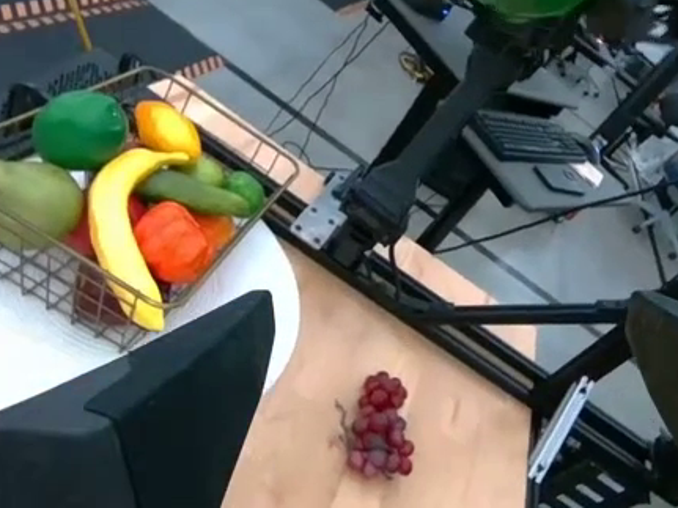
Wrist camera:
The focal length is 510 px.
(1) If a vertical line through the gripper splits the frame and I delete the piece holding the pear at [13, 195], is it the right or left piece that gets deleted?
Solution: Left.
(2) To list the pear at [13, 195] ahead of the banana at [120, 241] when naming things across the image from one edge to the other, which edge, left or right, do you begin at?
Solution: Left.
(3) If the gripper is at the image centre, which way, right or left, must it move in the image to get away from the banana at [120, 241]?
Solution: Right.
